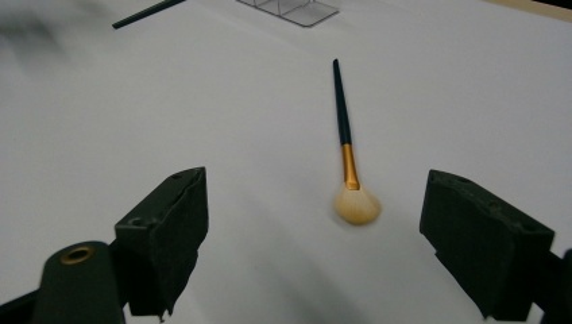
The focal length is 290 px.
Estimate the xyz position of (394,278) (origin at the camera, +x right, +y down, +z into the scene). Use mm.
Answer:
(53, 57, 142)

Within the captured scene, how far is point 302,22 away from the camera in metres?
0.32

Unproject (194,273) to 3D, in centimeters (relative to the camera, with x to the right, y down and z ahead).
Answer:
(-4.7, 5.7, 15.1)

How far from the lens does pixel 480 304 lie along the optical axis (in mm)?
74

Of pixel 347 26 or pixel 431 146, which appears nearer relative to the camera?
pixel 431 146

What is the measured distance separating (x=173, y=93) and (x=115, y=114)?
0.05m

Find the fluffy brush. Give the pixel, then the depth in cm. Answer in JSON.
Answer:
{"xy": [347, 155], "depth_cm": 18.7}

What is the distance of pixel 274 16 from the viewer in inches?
13.23

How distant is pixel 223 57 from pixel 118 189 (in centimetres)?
16.1

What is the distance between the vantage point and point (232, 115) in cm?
22.9

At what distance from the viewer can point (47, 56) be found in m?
0.31

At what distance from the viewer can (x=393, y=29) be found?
30.2 cm

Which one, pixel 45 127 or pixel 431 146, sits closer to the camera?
pixel 431 146

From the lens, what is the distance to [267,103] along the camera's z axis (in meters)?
0.24

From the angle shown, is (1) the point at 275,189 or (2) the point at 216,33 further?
(2) the point at 216,33

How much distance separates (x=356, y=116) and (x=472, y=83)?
0.10 m

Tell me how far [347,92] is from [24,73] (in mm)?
316

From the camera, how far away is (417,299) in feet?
0.44
